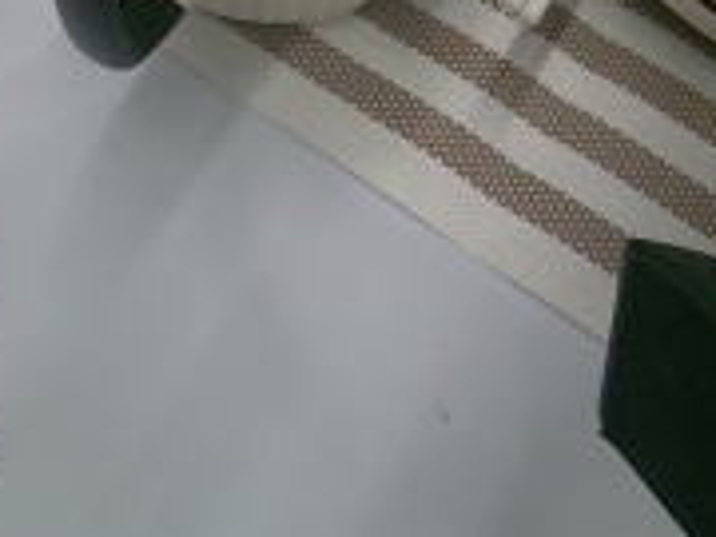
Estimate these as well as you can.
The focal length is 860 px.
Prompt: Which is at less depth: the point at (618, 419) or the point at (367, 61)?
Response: The point at (618, 419).

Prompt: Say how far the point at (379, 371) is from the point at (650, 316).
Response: 11 cm.

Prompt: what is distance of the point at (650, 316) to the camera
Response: 9 cm.

